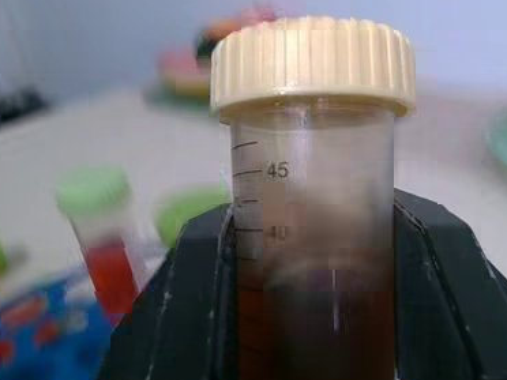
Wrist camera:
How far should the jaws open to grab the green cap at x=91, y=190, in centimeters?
3 cm
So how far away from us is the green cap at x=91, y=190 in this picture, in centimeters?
25 cm
